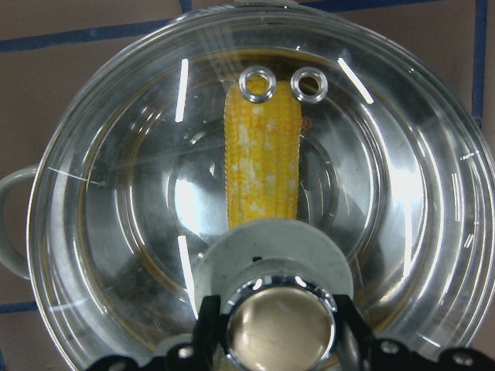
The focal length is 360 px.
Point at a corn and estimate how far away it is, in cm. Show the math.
Position in the image: (261, 131)
Edges: (225, 155), (298, 154)
Apparent span = sqrt((298 - 225)^2 + (155 - 154)^2) = 73 px
Actual span: about 4.8 cm
Depth = focal length * actual span / apparent span = 360 * 4.8 / 73 = 23.7 cm
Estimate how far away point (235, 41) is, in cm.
19.5
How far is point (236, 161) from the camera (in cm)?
22.9
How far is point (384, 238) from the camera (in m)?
0.268
